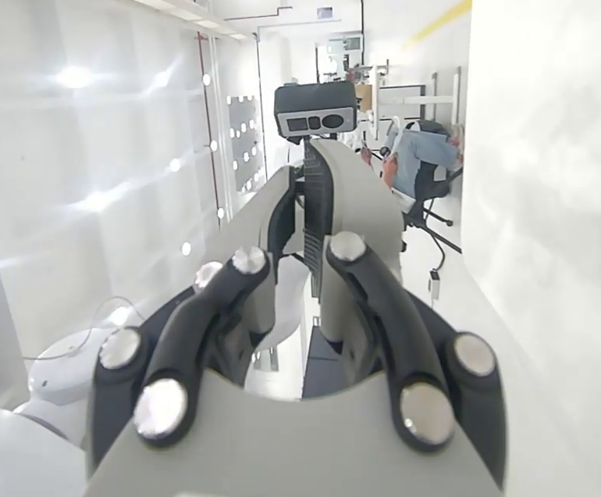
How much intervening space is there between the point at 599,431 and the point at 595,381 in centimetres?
3.5

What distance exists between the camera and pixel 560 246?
31.0 centimetres

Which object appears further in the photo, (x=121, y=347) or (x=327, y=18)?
(x=327, y=18)

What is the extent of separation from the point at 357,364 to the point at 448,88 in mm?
3215

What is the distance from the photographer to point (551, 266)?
32.9 centimetres

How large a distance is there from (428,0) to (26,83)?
478.0 cm

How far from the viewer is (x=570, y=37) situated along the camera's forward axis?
25.3 centimetres

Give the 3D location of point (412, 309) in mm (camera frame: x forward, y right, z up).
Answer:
(78, 24, -12)

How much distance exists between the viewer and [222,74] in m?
6.558

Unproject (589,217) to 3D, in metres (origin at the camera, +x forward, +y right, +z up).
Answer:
(0.267, 0.219, 0.026)

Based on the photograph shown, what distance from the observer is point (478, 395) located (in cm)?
7.1

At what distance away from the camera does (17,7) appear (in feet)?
11.849

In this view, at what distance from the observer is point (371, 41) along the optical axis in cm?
551.7

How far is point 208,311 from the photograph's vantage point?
81 mm

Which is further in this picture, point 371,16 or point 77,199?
point 371,16

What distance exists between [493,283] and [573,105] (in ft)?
0.847

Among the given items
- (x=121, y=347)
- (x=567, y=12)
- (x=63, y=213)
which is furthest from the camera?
(x=63, y=213)

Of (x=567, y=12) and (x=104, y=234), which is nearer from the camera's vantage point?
(x=567, y=12)

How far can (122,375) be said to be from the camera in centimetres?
7.4

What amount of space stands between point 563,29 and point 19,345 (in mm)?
5672

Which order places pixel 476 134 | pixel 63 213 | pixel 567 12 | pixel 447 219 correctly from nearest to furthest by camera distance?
pixel 567 12
pixel 476 134
pixel 447 219
pixel 63 213

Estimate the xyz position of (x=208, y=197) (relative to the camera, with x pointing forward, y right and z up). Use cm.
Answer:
(710.6, -190.3, 111.0)

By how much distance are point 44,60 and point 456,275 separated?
5370 millimetres
